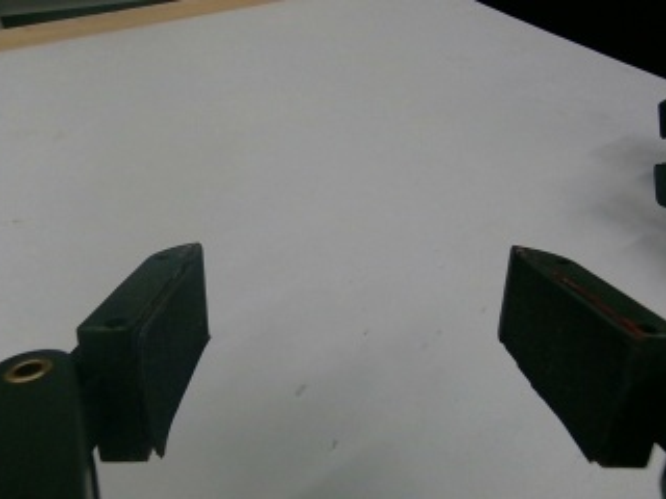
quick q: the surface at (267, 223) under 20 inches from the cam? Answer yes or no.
yes
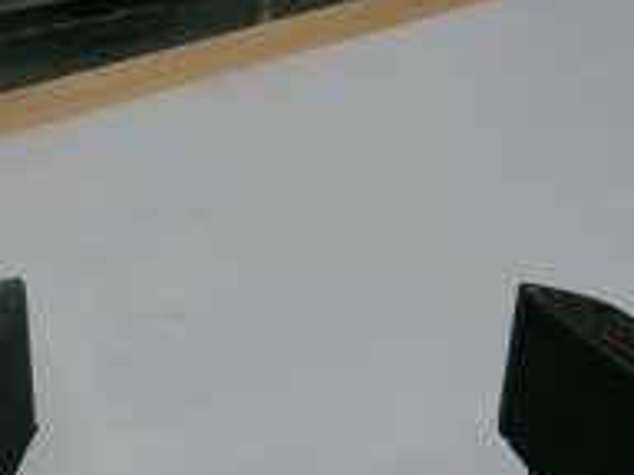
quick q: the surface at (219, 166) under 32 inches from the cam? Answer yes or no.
yes
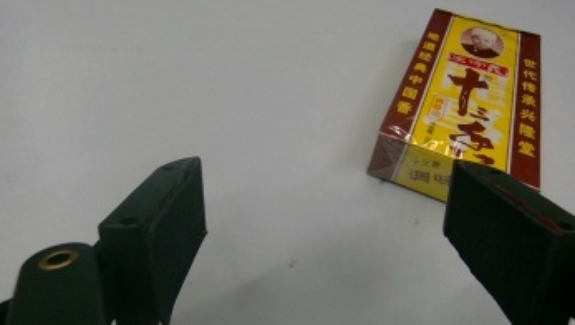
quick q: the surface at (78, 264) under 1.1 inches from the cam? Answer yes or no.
no
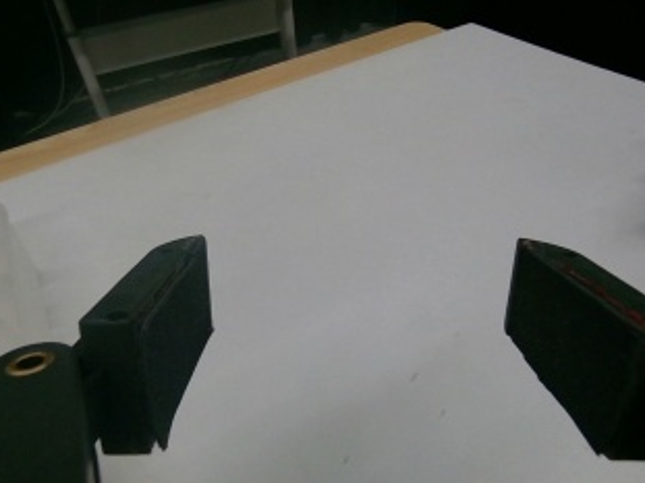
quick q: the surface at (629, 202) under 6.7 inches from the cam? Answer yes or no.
no
